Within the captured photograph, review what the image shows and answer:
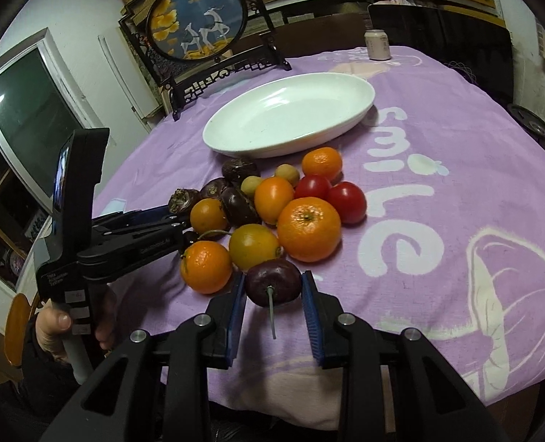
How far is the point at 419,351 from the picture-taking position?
50 millimetres

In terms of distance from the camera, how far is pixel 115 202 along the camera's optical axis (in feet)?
1.11

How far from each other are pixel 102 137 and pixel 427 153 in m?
0.28

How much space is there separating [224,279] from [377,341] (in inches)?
4.43

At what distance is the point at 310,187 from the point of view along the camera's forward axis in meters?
0.17

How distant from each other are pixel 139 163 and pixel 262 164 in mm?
360

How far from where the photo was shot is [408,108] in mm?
236

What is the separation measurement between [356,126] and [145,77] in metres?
1.73

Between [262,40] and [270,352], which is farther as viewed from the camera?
[262,40]

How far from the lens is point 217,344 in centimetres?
6.5

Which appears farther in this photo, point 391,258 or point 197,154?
point 197,154

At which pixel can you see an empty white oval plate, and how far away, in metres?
(365,106), 0.214 metres

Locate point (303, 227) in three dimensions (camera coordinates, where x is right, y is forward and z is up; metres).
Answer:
(0.020, 0.141, -0.004)

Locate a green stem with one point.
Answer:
(272, 314)

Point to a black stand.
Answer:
(199, 23)

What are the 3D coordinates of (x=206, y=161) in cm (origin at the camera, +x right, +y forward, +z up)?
(-9.8, 31.3, 8.9)

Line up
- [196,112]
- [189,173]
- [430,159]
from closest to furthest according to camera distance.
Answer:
[430,159] < [189,173] < [196,112]

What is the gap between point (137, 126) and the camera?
127.8 centimetres

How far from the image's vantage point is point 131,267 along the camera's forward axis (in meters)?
0.12

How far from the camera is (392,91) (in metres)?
0.28
